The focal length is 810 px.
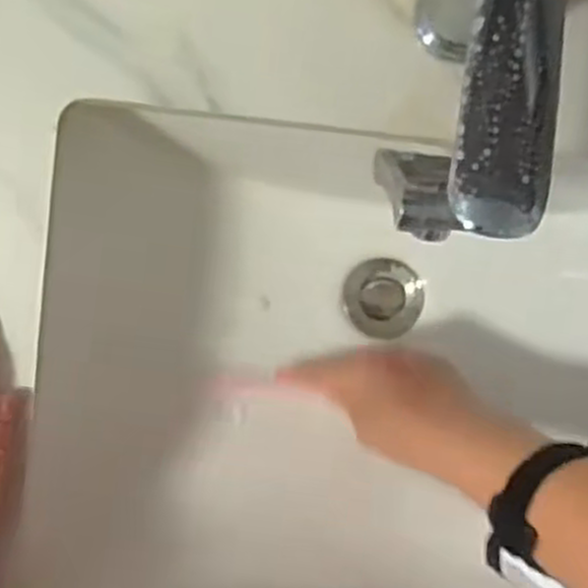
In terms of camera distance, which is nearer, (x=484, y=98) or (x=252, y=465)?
(x=484, y=98)

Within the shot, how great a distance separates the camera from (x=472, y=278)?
632mm

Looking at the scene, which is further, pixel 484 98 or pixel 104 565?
pixel 104 565

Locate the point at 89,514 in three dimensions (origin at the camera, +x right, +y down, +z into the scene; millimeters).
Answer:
(-149, 161, 573)

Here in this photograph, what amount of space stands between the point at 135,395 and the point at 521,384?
0.966 feet

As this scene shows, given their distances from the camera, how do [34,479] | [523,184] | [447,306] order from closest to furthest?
[523,184], [34,479], [447,306]

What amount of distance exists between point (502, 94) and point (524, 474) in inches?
7.60

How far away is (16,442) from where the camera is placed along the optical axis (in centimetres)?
44.4

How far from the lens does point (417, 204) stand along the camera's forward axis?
371 mm

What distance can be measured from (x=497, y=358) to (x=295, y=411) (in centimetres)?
16.6

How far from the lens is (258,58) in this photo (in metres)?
0.48

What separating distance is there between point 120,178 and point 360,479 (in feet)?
0.91

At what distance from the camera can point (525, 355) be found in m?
0.62

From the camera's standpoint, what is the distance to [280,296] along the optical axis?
621 mm

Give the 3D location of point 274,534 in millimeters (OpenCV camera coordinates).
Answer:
(-14, 181, 591)

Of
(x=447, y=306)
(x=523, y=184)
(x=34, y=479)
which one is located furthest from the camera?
(x=447, y=306)

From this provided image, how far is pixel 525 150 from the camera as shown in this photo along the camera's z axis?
0.34 metres

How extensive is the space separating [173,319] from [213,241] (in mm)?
65

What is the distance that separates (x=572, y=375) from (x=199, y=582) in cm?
31.7

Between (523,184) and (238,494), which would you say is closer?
(523,184)

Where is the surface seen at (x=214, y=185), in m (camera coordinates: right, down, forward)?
(-0.057, -0.077, 0.594)

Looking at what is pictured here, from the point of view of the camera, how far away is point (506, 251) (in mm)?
618

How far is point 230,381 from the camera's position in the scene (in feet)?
1.99
